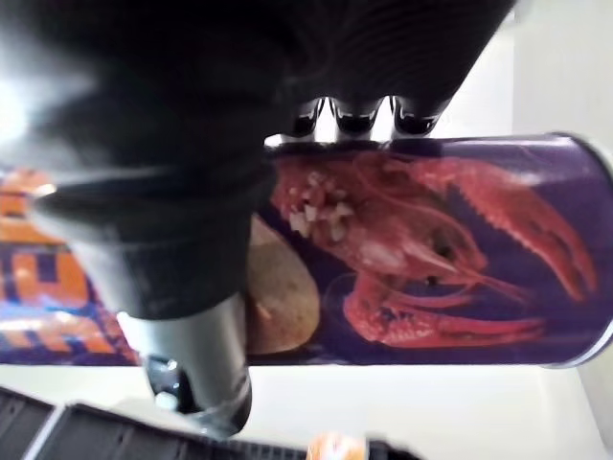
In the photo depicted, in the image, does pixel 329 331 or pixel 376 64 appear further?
pixel 329 331

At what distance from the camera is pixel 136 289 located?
57mm

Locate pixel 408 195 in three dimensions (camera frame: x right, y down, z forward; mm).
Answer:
(32, -14, 84)

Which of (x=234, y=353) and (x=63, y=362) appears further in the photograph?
(x=63, y=362)

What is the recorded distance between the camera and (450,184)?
0.274ft

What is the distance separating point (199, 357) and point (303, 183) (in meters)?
0.053

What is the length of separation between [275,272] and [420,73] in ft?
0.200

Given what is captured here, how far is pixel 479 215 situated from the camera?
0.270 ft

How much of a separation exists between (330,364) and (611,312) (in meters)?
0.086

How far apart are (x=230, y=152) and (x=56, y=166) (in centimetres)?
2.7

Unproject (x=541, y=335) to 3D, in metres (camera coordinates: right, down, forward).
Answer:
(0.074, 0.029, 0.087)

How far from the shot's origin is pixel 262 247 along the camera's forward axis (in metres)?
0.084

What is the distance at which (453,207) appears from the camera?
0.271 ft

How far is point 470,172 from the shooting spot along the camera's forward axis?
0.084 metres

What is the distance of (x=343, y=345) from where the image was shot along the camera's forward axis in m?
0.089

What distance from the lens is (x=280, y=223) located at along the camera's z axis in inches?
3.30

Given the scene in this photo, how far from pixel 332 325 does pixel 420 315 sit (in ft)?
0.085

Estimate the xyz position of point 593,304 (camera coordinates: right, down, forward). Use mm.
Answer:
(87, 18, 84)

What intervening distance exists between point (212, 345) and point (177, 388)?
1.5 cm

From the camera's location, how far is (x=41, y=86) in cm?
3.7
